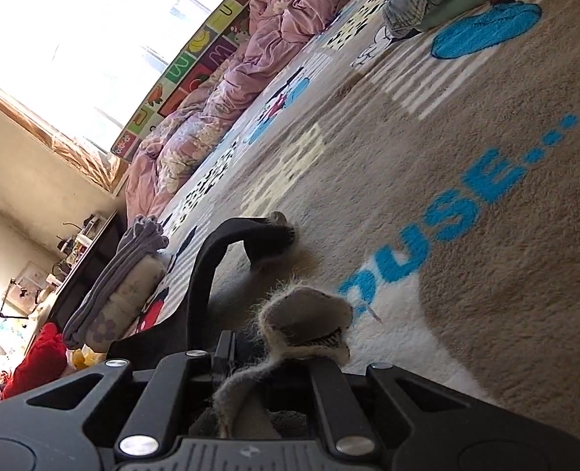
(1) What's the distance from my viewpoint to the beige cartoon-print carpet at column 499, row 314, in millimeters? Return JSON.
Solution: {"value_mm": 111}
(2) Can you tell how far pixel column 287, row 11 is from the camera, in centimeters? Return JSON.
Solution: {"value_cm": 131.0}
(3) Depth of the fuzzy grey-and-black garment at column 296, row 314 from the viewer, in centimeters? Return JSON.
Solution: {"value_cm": 11.2}
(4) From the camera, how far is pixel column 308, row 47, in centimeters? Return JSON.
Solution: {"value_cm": 113.5}
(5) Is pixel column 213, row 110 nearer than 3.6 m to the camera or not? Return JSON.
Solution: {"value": true}
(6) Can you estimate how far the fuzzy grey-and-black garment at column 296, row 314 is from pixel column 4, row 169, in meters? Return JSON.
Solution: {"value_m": 2.640}
